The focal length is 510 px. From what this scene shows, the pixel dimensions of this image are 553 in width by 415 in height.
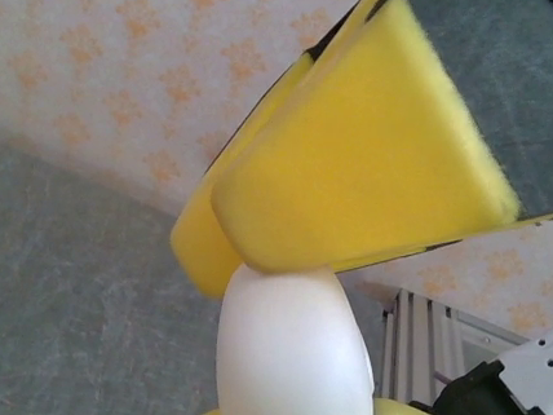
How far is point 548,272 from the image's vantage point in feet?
2.202

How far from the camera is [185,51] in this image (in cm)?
66.4

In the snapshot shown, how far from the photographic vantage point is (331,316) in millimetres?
69

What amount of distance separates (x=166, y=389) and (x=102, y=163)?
16.15 inches

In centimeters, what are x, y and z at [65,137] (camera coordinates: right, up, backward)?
(-30.8, 10.1, -76.1)

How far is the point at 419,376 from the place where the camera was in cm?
58.3

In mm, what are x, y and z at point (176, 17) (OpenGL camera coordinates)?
(-123, 234, -649)

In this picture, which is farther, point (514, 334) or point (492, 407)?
point (514, 334)

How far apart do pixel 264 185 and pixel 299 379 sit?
2.7 cm

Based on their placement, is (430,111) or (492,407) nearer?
(430,111)

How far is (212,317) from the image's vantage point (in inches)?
22.18

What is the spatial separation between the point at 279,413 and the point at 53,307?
1.648ft

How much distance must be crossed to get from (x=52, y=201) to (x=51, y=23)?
0.773 feet

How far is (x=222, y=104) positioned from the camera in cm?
68.2

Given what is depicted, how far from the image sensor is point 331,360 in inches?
2.55

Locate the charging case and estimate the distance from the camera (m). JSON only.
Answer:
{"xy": [292, 384], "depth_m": 0.062}

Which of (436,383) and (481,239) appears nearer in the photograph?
(436,383)

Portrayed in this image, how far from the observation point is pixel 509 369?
0.382 metres
